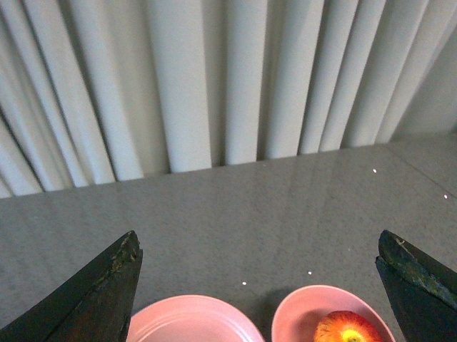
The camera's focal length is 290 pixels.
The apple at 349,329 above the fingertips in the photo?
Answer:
Nope.
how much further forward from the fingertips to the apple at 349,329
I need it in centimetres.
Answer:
10.8 cm from the fingertips.
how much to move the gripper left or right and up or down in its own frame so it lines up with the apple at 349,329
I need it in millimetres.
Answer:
Move the gripper 126 mm to the right and 236 mm down.
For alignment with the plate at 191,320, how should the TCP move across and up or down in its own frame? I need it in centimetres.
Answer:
The sideways and vertical offset from the gripper's axis to the plate at 191,320 is 5.6 cm to the left and 27.1 cm down.
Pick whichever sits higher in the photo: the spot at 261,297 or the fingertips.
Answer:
In the photo, the fingertips appear higher than the spot at 261,297.
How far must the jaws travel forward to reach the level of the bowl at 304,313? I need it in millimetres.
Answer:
Still 141 mm.
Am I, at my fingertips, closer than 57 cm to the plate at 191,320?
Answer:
yep
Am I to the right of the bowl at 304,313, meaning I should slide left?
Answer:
nope
